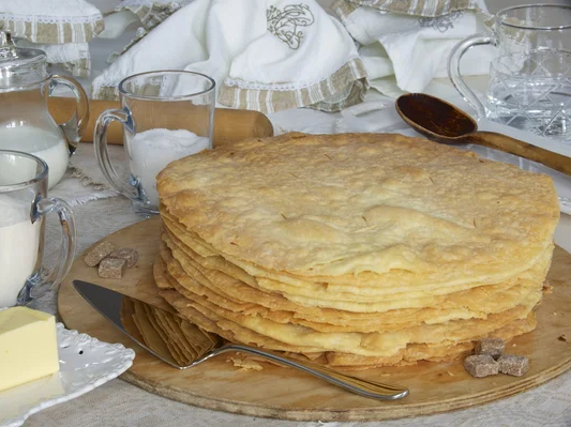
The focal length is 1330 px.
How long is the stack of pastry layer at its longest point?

24.4 cm

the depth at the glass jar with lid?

106.8 cm

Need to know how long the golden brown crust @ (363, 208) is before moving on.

26.1 cm

